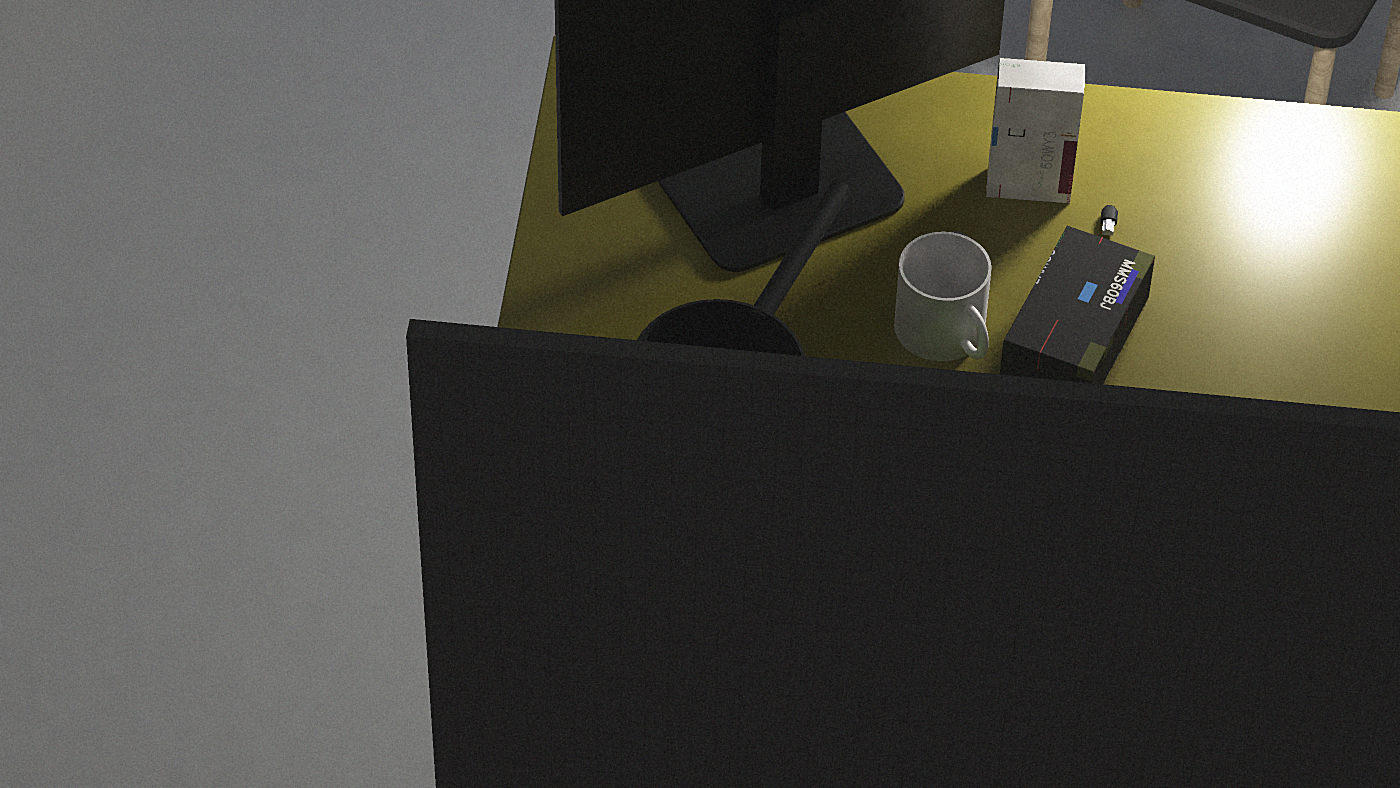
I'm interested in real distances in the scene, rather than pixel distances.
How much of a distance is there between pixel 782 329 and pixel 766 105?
0.831 feet

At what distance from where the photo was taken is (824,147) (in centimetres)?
406.5

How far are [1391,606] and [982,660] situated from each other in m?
0.381

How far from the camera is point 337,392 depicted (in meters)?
5.047

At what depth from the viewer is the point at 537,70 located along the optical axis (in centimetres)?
542.7

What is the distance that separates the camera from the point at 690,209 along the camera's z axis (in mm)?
4006

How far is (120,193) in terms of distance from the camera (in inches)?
207.34

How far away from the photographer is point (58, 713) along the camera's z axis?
4716mm

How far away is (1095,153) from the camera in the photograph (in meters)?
4.079

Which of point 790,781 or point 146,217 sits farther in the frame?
point 146,217

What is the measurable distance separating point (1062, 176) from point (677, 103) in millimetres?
426

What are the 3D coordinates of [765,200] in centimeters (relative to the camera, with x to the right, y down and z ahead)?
(6.7, -19.9, 401.1)

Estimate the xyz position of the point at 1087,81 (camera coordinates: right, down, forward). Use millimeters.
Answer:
(539, -435, 5429)

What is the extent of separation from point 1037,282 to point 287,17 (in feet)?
6.236

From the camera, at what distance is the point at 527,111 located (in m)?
5.376

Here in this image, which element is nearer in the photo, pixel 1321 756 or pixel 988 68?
pixel 1321 756

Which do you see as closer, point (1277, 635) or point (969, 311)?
point (1277, 635)
